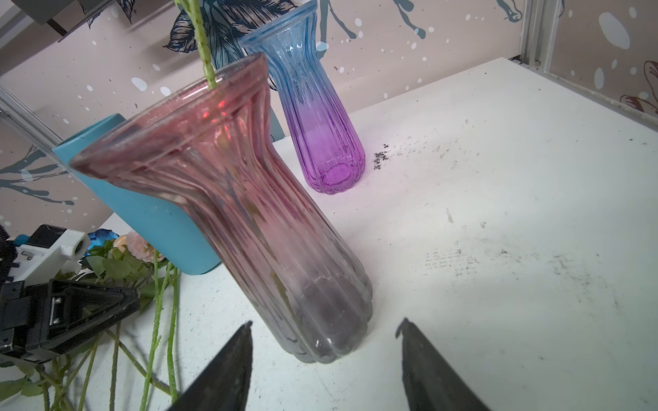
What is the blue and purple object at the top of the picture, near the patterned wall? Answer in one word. Vase
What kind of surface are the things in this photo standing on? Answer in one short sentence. They are on a flat white surface with some dark scuffs and marks.
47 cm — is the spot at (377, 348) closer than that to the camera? yep
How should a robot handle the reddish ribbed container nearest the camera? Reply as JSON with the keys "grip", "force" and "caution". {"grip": "around the narrow part below the flared rim", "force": "gentle but firm", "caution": "keep it upright, as it may be breakable and has a green stem in it"}
